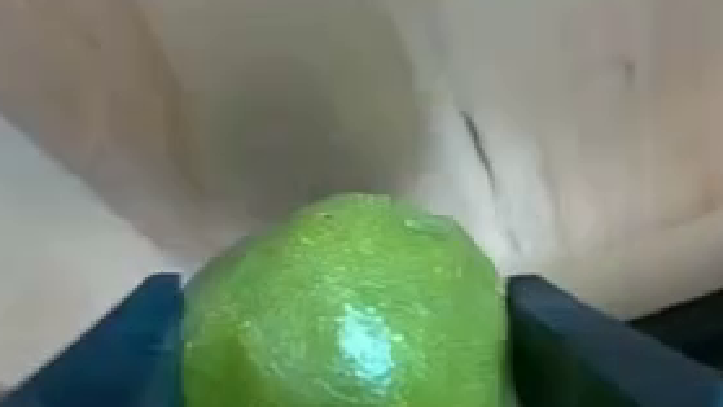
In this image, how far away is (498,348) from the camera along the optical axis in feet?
0.33

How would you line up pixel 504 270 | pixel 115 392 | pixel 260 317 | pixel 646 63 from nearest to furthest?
1. pixel 115 392
2. pixel 260 317
3. pixel 646 63
4. pixel 504 270

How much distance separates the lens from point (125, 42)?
91 millimetres

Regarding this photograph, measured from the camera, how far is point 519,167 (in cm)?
13.0

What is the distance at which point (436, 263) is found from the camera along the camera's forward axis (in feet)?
0.32

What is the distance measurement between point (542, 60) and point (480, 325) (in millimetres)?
36

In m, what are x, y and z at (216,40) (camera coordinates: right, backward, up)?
(-0.016, -0.094, 0.018)

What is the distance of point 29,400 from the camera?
0.231ft

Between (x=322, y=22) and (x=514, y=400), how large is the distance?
0.05 meters

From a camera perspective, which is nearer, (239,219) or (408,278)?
(408,278)

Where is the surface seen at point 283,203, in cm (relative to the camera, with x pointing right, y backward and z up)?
(-1.2, -12.4, 0.0)

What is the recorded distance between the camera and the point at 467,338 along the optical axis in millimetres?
96

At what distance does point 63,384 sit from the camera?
0.07 m

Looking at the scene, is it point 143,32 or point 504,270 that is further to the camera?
point 504,270

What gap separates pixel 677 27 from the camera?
11.2 cm

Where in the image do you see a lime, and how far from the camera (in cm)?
(351, 377), 9.0 cm

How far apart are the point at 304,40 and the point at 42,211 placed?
0.04 meters

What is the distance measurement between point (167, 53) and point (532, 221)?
0.07 meters
